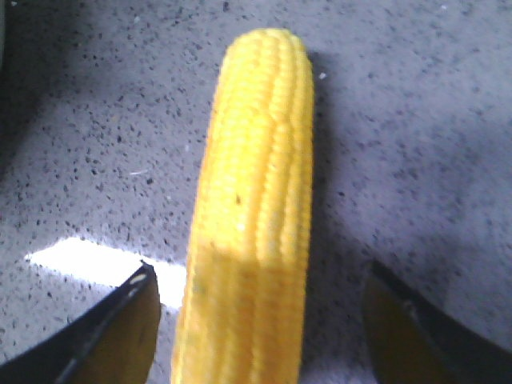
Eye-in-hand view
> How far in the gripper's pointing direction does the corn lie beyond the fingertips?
3.0 centimeters
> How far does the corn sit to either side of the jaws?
Left: 0.3 centimeters
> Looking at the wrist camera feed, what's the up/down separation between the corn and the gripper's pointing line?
Up: 1.3 centimeters
